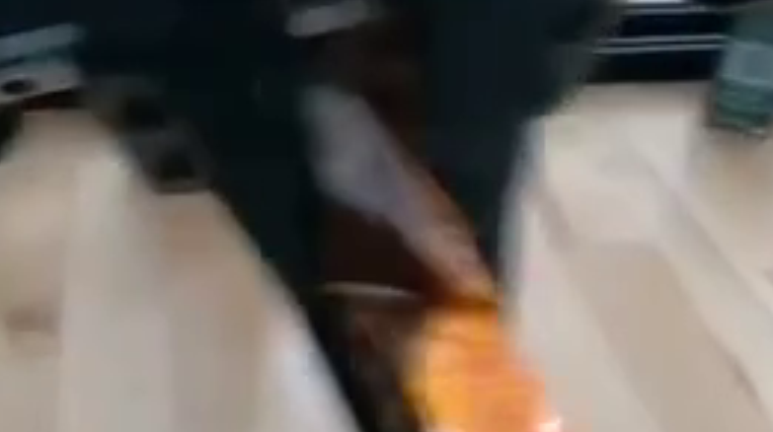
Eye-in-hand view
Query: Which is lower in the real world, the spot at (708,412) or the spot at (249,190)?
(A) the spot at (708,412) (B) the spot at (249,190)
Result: A
